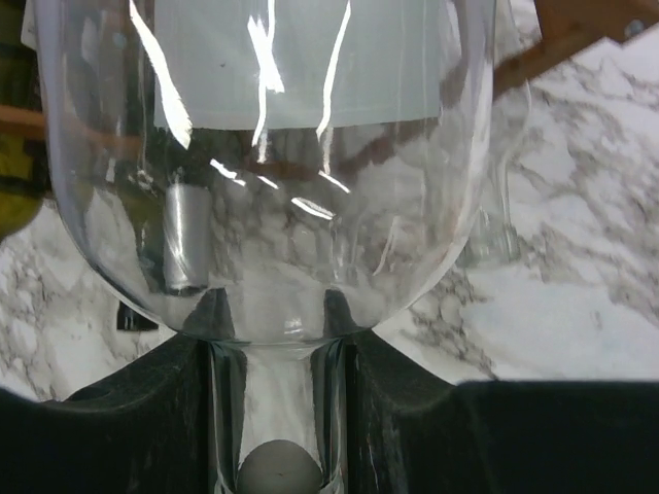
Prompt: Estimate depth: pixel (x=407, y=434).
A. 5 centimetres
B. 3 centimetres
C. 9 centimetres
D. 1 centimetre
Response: A

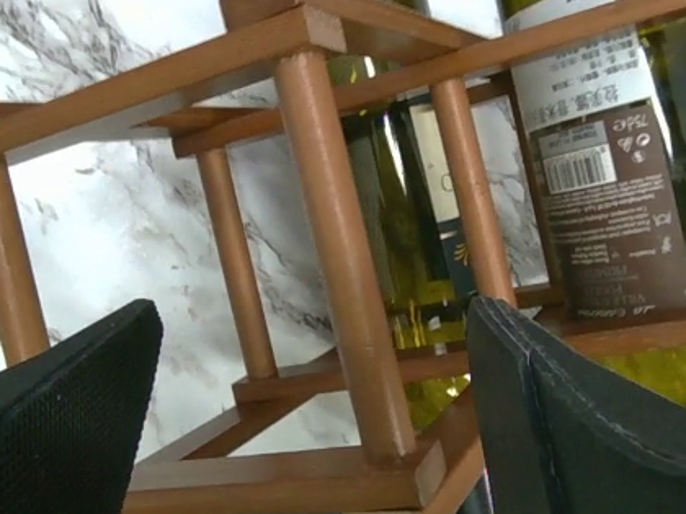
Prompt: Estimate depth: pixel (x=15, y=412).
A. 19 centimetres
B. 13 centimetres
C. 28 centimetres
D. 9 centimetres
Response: D

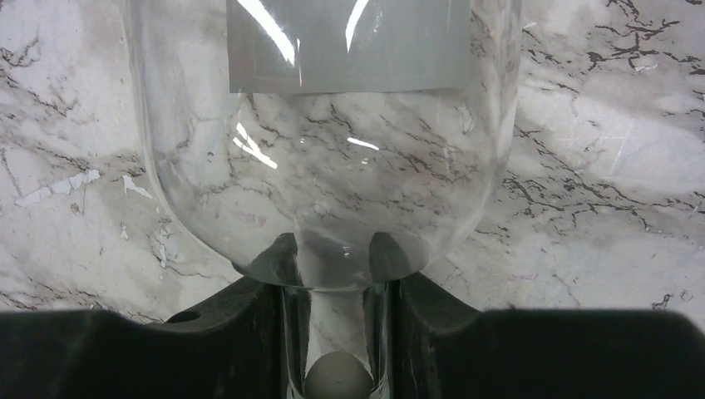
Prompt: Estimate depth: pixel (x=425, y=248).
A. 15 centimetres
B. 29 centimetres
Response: A

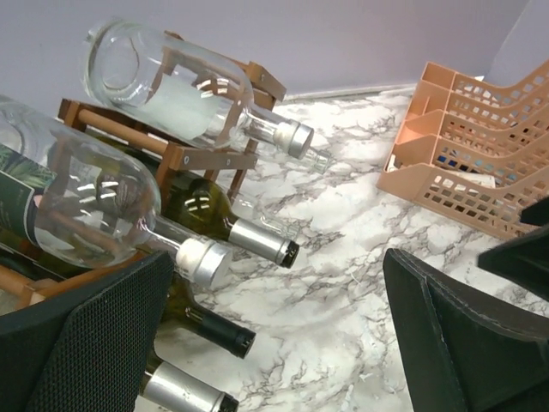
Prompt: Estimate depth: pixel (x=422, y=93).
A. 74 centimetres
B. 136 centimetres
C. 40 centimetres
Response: A

